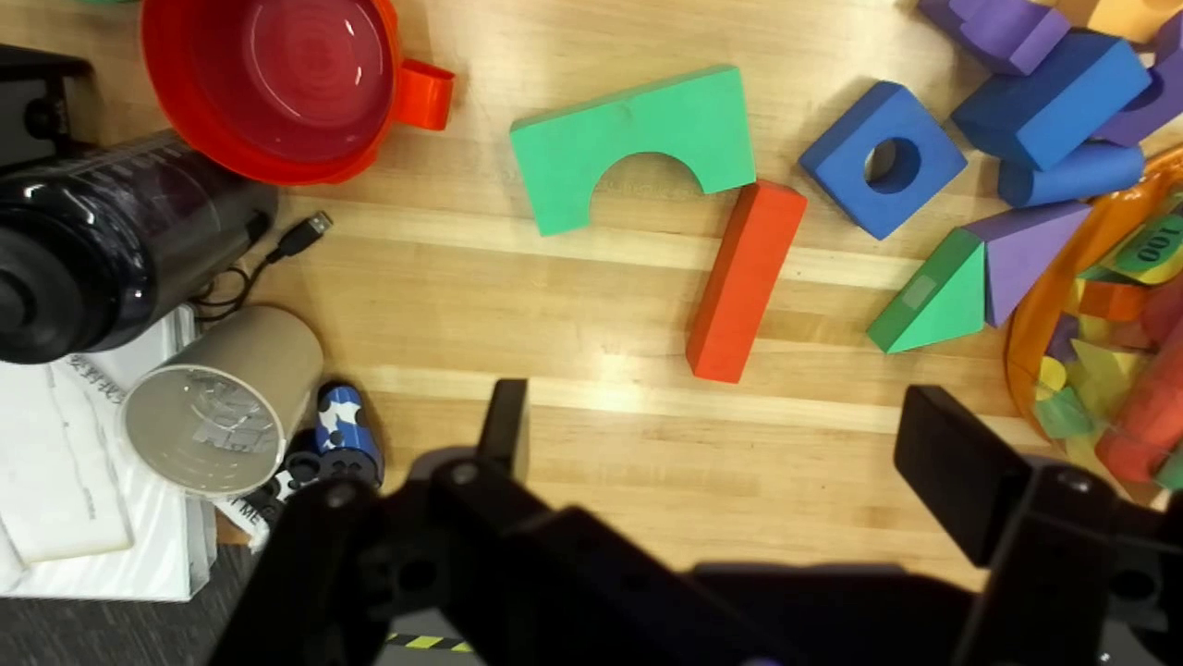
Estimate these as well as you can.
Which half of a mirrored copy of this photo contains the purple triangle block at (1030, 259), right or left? left
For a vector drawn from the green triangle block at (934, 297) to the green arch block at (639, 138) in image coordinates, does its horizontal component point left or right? left
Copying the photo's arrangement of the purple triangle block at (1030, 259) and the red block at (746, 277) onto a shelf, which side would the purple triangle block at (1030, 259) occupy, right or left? right
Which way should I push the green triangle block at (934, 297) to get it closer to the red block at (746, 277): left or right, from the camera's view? left
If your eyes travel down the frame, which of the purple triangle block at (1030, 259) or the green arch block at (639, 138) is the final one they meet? the purple triangle block
